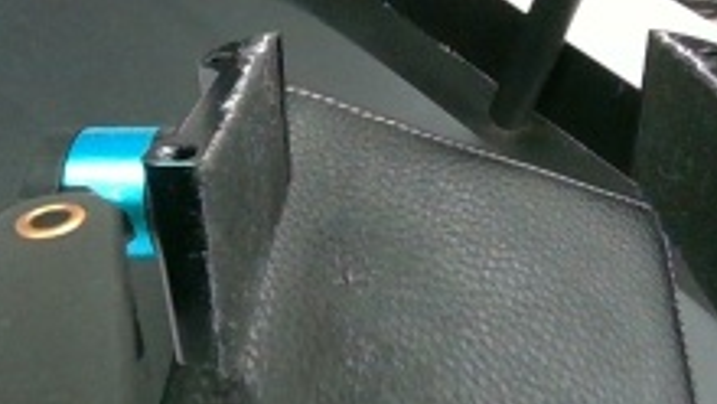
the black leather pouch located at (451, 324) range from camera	152 mm
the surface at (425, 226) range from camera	163 mm
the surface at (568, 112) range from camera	193 mm
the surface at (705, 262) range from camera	97 mm
